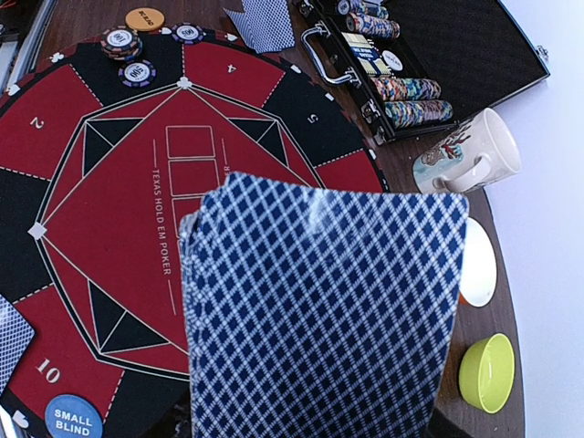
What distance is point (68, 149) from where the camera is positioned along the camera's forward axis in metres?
0.220

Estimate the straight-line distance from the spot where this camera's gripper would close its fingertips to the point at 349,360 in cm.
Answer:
3.9

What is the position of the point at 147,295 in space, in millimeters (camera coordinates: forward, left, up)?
(221, 118, -62)

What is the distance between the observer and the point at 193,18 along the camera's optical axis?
1.081 feet

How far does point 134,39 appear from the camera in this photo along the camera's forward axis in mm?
250

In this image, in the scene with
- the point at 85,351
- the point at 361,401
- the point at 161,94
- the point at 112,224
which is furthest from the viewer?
the point at 161,94

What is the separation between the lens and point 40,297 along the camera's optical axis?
17.8cm

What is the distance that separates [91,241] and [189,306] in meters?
0.203

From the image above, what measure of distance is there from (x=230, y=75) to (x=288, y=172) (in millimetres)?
133

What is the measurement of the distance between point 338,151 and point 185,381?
29.3 cm

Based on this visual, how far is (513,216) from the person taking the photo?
19.08 inches

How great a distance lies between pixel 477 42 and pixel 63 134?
0.630m

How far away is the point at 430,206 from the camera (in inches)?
2.39

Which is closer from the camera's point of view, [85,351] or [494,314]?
[85,351]

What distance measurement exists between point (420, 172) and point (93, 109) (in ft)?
1.335

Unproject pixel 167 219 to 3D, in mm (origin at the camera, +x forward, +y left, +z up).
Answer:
(248, 109, -2)

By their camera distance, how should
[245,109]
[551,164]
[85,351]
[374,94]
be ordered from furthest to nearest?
[551,164] → [374,94] → [245,109] → [85,351]

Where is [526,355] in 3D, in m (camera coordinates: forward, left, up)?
(0.444, -0.449, -0.270)

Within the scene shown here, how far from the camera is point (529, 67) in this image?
0.388 metres

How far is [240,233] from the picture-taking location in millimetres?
67

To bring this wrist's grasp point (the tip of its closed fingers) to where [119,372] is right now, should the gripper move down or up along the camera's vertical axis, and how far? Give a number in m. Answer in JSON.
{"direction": "down", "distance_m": 0.066}

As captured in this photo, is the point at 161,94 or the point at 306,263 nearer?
the point at 306,263

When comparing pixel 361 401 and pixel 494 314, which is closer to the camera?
pixel 361 401

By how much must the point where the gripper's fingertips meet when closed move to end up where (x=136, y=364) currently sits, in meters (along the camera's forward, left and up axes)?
(0.108, 0.126, -0.060)

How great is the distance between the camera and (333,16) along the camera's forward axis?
0.449 meters

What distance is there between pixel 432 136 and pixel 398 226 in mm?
495

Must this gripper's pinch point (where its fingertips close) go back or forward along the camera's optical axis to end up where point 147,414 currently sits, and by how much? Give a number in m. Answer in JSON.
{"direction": "forward", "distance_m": 0.097}
